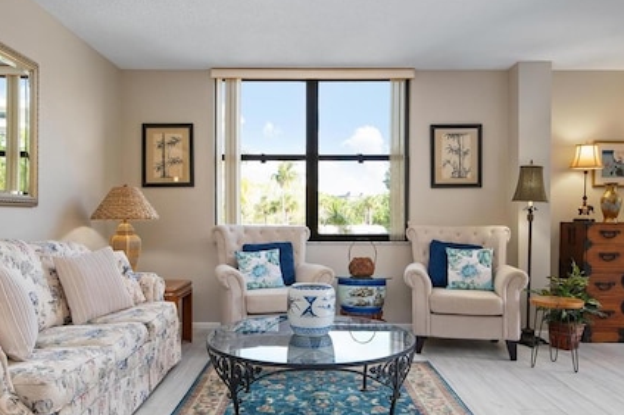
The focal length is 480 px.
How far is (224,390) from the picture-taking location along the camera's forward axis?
9.67 feet

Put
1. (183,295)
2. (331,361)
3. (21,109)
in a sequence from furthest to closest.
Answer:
(183,295) → (21,109) → (331,361)

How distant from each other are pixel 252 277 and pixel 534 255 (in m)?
2.56

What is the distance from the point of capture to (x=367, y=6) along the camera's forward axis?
131 inches

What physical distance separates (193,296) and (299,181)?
153 cm

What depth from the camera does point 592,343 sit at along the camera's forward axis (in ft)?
13.4

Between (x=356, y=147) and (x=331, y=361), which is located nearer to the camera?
(x=331, y=361)

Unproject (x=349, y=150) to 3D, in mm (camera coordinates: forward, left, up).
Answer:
(4853, -377, 563)

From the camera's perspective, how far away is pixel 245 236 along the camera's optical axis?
4.40 meters

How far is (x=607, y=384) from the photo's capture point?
10.1 feet

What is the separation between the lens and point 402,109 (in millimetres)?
4715

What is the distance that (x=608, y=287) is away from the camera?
4.09 m

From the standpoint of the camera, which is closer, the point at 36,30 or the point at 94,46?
the point at 36,30

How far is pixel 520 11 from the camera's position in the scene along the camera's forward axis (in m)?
3.36

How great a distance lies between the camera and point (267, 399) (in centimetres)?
280

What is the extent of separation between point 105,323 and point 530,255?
343 centimetres

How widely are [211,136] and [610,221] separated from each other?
12.4 ft

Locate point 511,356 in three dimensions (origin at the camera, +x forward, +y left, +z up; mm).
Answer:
(3621, -1517, -1136)

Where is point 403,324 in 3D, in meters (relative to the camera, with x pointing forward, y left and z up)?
(4.63, -0.89, -1.13)

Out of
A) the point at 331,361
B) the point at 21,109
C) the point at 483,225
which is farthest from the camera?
the point at 483,225

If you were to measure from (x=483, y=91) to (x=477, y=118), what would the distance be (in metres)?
0.27

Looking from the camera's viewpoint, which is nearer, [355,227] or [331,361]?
[331,361]

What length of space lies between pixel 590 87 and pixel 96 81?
15.1 ft
